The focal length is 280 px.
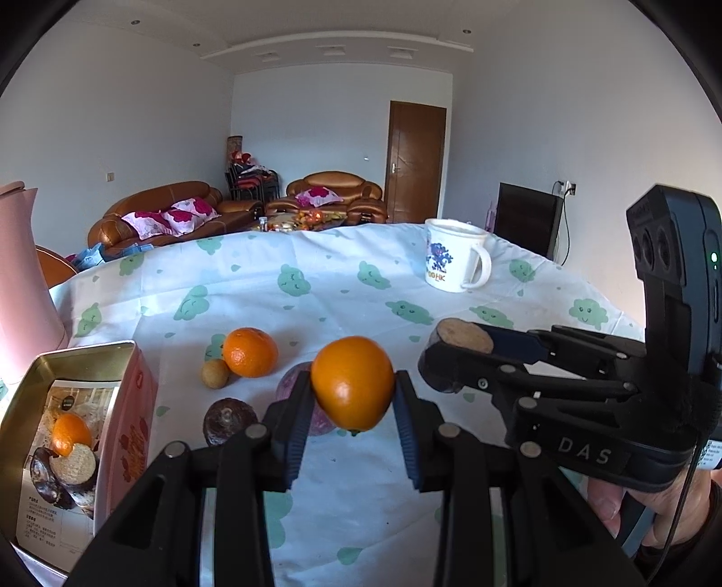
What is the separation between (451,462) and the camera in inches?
2.60

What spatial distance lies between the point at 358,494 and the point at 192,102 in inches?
169.87

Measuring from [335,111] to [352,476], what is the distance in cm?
452.7

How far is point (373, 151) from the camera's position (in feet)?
12.128

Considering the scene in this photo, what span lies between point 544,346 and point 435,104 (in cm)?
461.5

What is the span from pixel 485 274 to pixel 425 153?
4.180 metres

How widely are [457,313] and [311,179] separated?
149.94 inches

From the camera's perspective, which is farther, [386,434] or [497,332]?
[386,434]

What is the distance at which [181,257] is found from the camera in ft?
1.120

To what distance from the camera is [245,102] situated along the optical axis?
3344 mm

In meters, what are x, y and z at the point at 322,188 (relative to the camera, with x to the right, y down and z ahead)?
(-0.400, -1.567, 3.352)

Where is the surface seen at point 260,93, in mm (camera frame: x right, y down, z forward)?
(-1514, -3494, 3274)

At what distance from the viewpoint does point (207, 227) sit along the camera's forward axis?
233.9 centimetres

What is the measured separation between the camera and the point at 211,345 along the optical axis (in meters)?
0.255

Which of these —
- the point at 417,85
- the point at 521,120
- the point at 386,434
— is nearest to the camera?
the point at 386,434

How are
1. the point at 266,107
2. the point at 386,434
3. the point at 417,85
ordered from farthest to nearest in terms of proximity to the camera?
the point at 266,107 → the point at 417,85 → the point at 386,434

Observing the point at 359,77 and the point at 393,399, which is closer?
the point at 393,399

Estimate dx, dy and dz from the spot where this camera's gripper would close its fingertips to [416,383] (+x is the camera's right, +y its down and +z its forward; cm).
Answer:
(5.4, 2.9, 9.7)

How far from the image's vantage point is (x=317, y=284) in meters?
0.392

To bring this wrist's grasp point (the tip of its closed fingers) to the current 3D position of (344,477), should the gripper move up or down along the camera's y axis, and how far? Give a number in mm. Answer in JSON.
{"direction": "down", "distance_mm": 71}

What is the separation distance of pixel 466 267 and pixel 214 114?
4523mm

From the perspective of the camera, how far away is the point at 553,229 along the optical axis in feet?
3.750

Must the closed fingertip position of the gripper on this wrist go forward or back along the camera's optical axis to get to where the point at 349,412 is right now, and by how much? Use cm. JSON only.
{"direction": "back", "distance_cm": 3.2}

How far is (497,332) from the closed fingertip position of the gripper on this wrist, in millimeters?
92

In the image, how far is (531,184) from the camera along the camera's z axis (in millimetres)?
1734

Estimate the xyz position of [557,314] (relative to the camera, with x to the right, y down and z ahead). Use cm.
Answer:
(30.3, 0.8, 33.0)
